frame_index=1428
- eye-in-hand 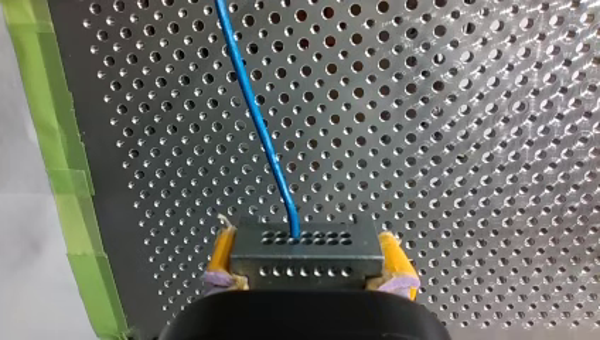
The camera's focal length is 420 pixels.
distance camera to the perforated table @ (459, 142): 0.343 meters.
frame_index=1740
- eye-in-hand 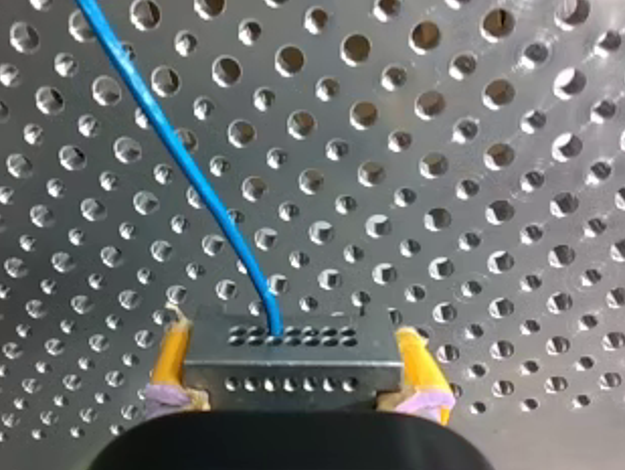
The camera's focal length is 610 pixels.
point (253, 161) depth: 0.204 meters.
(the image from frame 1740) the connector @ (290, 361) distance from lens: 0.112 meters.
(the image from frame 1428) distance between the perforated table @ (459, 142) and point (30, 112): 0.368 meters.
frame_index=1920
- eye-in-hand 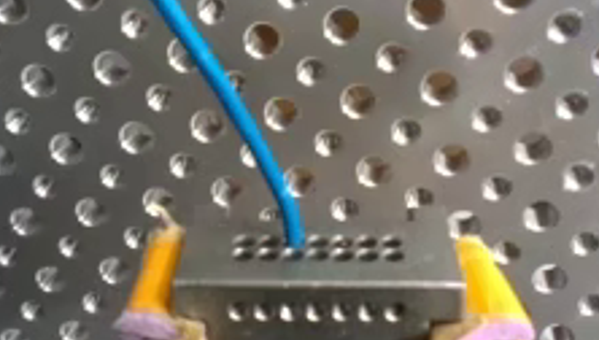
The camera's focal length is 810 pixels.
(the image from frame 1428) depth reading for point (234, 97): 0.349 meters.
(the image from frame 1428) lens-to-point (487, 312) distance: 0.404 meters.
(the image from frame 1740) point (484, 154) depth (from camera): 0.198 meters.
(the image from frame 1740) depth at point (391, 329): 0.121 meters.
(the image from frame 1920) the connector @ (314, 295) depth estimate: 0.115 meters.
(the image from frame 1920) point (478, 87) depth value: 0.196 meters.
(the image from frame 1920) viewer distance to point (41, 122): 0.216 meters.
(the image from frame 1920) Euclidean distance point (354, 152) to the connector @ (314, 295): 0.097 meters.
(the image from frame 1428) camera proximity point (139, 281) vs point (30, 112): Point (30, 112).
